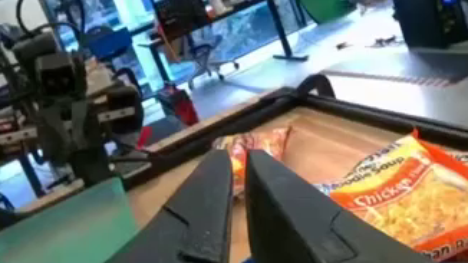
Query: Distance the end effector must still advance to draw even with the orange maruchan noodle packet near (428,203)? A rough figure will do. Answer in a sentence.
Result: Along where the gripper points, the separation between its tips and the orange maruchan noodle packet near (428,203) is 21 cm.
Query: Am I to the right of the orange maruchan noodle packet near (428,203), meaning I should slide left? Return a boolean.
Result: false
